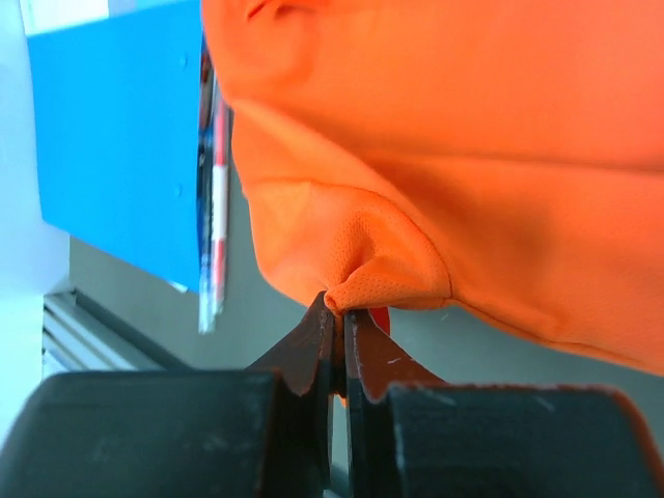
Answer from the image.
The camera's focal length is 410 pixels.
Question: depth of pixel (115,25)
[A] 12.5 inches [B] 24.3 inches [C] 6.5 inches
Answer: A

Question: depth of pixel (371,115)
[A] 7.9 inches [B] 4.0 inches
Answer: A

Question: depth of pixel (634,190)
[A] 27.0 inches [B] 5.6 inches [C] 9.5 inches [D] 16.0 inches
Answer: B

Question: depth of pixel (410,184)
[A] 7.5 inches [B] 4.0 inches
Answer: A

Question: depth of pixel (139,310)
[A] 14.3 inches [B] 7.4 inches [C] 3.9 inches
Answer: A

